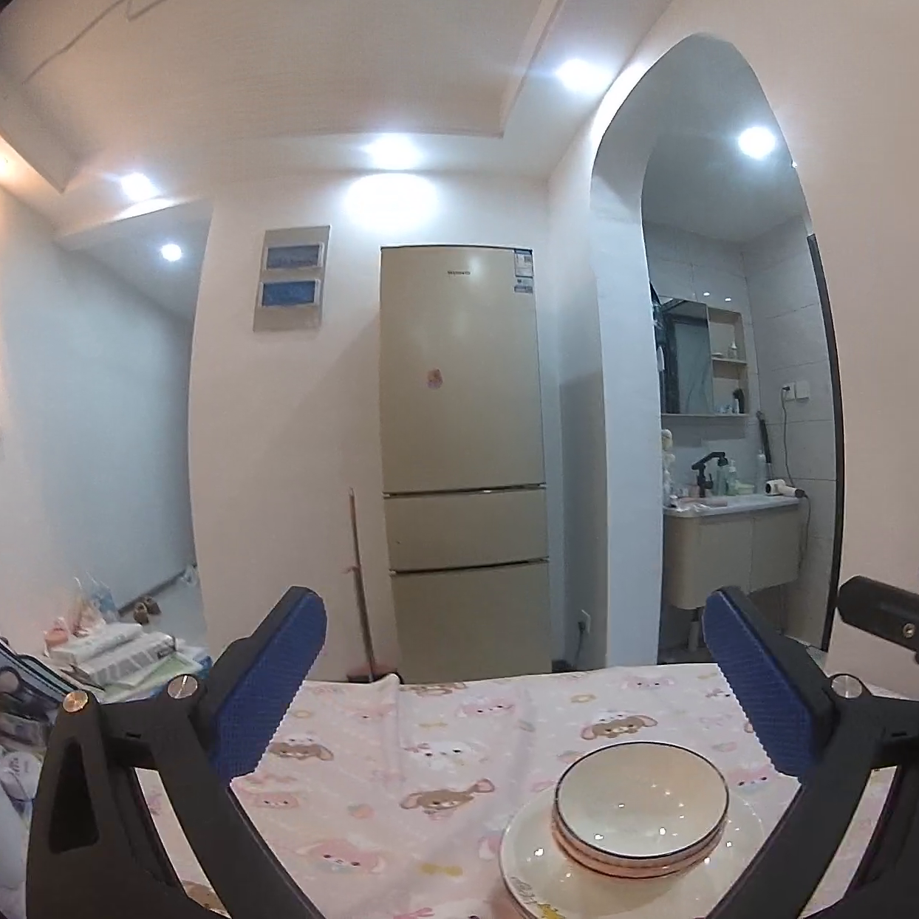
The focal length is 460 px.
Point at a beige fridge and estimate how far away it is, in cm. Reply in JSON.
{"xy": [461, 380], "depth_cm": 140.4}
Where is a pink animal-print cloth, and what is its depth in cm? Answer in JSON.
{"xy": [387, 790], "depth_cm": 36.3}
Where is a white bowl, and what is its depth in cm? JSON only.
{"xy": [641, 804], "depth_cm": 23.7}
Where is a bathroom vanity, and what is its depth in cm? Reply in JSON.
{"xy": [739, 540], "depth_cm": 174.7}
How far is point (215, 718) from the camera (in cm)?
5.6
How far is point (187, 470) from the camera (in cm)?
338.6
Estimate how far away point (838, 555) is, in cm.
176.1
